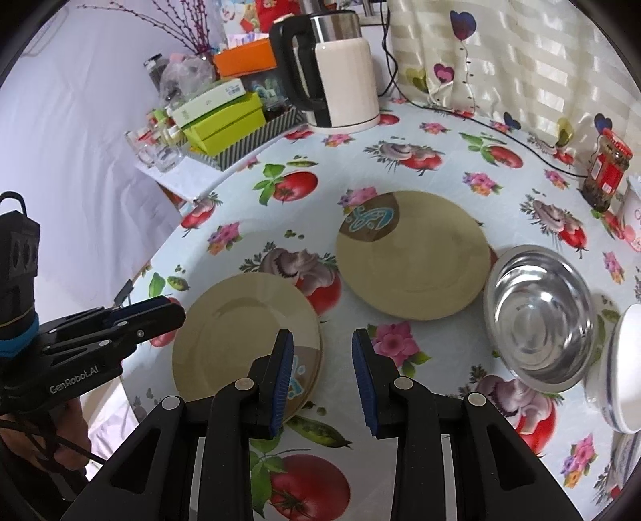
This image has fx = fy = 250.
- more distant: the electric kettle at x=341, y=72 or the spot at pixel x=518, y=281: electric kettle at x=341, y=72
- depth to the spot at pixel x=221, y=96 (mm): 351
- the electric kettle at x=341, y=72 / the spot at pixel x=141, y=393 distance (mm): 529
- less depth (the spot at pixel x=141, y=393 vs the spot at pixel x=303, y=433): spot at pixel x=303, y=433
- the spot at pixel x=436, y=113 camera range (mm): 397
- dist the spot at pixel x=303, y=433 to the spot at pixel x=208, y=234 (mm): 279
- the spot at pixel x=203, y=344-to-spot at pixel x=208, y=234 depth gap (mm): 106
